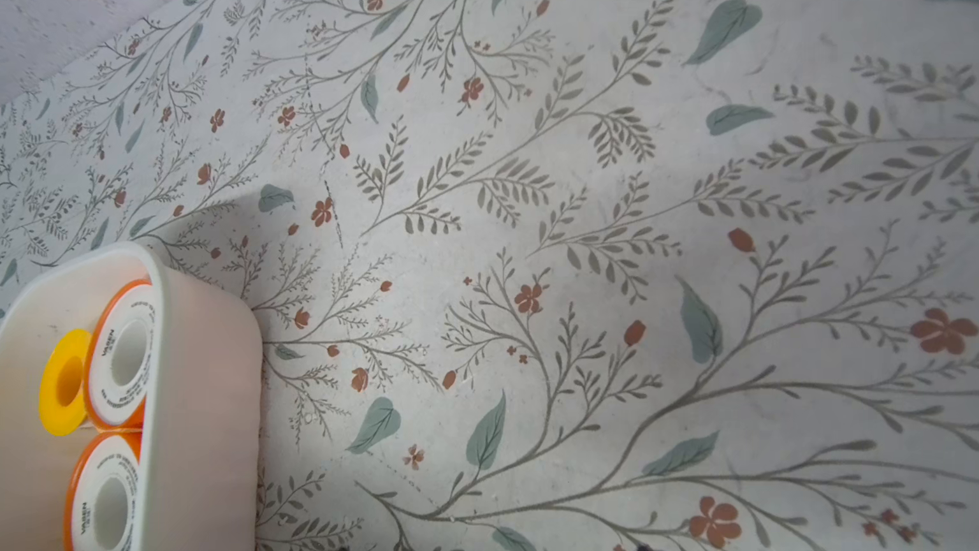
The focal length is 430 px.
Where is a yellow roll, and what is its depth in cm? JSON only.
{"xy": [63, 405], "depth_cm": 24.9}
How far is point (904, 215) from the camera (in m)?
0.15
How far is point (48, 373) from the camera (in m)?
0.26
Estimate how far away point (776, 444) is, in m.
0.15
